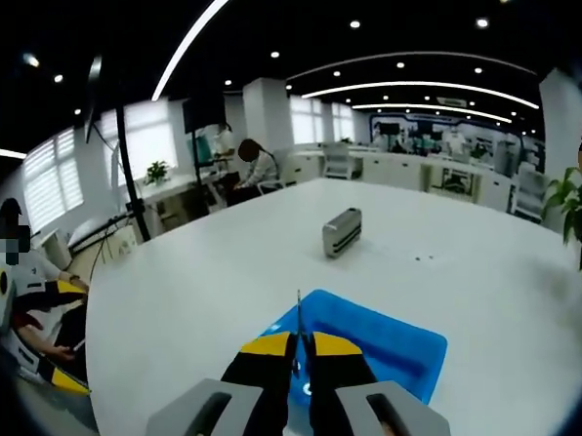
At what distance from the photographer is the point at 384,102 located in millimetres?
4904

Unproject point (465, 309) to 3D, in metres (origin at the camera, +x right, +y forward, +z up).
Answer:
(0.262, 0.204, -0.133)

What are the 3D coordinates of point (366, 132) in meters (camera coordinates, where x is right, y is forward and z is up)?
(2.264, 5.615, 2.658)

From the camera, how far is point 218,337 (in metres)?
0.23

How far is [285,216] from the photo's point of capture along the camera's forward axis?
0.64 metres

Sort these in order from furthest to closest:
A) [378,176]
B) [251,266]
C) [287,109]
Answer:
[287,109] > [378,176] > [251,266]

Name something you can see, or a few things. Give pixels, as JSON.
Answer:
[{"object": "tweezers", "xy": [299, 319]}]

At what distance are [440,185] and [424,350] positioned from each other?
180.80 inches

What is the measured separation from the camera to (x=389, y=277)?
0.31 m

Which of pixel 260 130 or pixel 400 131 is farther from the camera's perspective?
pixel 400 131

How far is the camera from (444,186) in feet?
11.36

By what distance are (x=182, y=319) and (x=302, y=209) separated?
0.51 metres

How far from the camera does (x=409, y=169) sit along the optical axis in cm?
214.5

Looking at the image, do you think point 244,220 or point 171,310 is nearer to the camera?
point 171,310

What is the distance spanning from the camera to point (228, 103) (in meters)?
4.26

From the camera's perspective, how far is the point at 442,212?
0.55 m

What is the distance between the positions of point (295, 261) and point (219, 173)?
6.767 ft

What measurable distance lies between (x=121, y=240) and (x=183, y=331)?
1.369 feet
